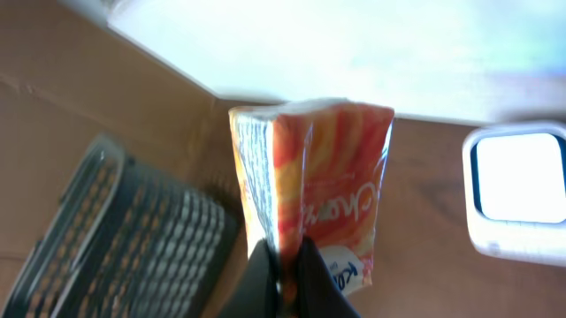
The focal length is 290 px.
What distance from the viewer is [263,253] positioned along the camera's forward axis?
0.274 ft

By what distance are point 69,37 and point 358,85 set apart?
673 mm

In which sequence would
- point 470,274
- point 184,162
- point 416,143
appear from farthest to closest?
point 184,162
point 416,143
point 470,274

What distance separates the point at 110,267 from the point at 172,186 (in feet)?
0.51

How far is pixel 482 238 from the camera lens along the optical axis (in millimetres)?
279

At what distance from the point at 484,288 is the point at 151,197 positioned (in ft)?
1.53

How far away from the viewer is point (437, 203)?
14.83 inches

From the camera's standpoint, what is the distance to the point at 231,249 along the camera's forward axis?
1.996ft

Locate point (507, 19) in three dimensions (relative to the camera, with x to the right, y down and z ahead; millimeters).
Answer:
(169, -103, 212)

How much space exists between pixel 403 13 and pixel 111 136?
752mm

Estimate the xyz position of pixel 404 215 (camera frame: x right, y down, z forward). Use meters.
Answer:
(0.173, 0.080, 0.399)

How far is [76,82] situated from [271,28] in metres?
0.56

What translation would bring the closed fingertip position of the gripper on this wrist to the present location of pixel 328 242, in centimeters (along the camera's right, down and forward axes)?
(1.8, -0.3, 1.2)

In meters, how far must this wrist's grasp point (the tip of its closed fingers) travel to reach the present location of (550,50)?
0.27

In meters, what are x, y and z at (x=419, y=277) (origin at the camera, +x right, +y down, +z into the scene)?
(0.175, 0.151, 0.358)

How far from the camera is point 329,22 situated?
1.038 ft

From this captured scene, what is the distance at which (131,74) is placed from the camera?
2.482 ft

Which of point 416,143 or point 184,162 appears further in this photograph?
point 184,162

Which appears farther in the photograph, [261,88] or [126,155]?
[261,88]

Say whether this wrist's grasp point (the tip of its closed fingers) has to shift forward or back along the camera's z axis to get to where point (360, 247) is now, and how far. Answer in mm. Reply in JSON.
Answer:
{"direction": "forward", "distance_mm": 21}

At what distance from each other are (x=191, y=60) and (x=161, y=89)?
0.19 meters

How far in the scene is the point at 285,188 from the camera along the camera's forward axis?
79 mm

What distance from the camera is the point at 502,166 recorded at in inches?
10.81

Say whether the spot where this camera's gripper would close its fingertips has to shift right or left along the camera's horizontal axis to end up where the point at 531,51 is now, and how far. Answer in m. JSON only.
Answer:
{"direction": "right", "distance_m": 0.202}

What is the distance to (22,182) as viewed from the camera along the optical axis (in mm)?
658

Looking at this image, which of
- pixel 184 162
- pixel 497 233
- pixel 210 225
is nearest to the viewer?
pixel 497 233
